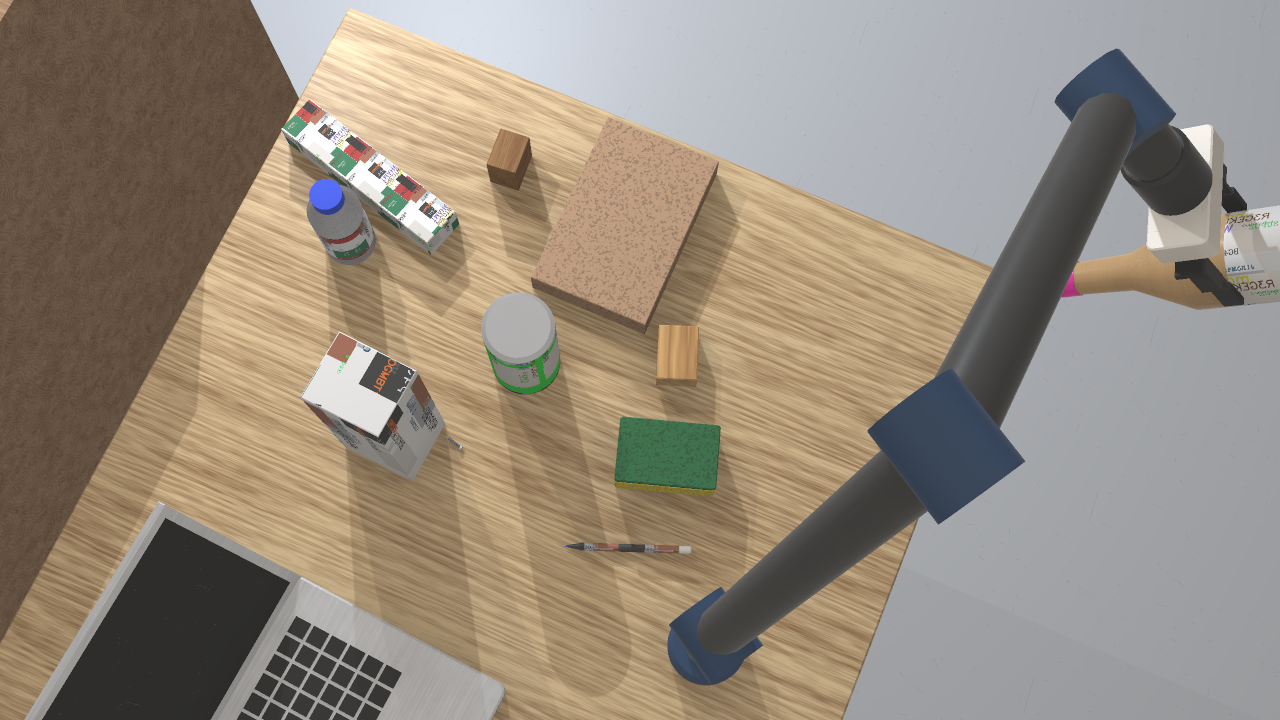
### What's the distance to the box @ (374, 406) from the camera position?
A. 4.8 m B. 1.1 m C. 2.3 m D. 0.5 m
B

